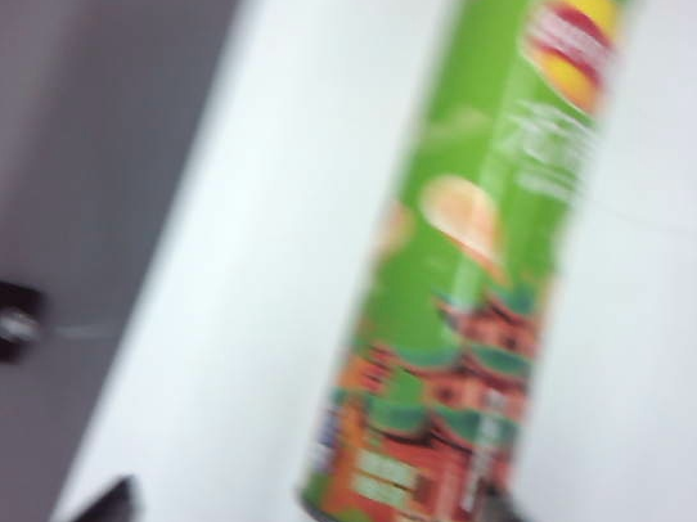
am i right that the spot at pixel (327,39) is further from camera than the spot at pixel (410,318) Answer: Yes
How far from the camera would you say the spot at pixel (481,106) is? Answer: Around 7.6 inches
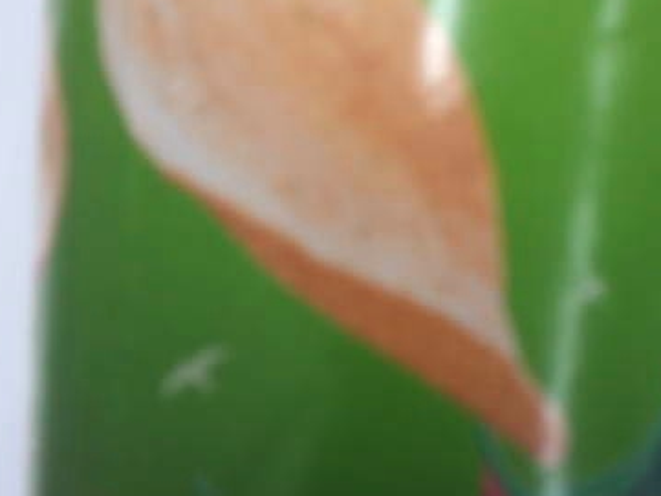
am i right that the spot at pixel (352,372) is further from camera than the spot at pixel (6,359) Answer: No
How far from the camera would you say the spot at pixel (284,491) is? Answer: Around 1.7 inches
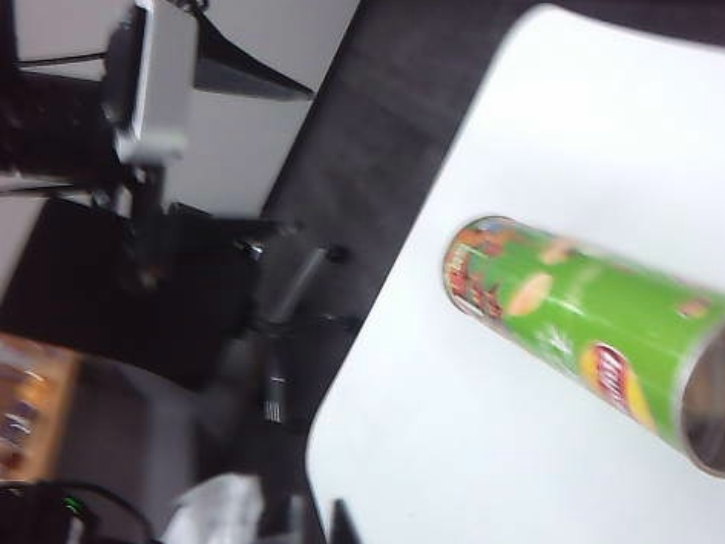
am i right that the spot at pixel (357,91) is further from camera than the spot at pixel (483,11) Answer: Yes
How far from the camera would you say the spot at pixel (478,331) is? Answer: Around 19.9 inches
